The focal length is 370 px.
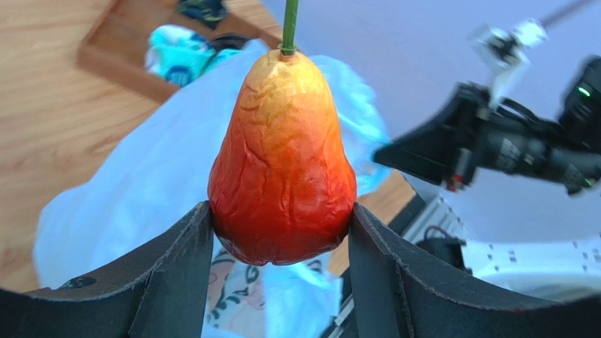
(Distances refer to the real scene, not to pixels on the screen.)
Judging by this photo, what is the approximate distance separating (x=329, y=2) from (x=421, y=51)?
246 mm

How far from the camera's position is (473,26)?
716mm

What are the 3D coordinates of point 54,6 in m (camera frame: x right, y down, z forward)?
(-0.397, -0.264, 0.579)

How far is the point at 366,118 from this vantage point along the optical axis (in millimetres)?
392

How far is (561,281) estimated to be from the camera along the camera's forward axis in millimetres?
522

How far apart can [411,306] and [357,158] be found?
0.335 m

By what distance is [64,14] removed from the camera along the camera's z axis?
58.2 cm

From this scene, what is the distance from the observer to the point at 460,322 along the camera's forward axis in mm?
57

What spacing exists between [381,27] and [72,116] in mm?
629

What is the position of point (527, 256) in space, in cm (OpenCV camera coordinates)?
(31.9, 12.4, 53.6)

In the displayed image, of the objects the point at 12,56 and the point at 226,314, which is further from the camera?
the point at 12,56

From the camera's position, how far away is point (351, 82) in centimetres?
40.6

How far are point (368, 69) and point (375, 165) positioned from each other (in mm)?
511

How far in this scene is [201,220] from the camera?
0.123 m

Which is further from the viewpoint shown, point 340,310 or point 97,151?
point 340,310

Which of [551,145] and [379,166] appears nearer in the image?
[551,145]

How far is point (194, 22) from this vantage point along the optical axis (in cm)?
66.7

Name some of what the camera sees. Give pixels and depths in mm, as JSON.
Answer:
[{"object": "red-orange pear", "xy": [282, 147], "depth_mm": 122}]
